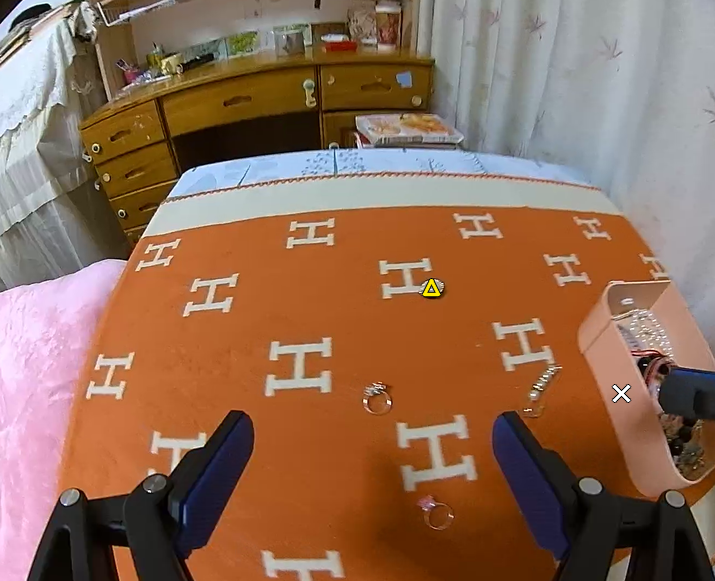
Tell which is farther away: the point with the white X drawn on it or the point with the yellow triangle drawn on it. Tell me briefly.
The point with the yellow triangle drawn on it is further.
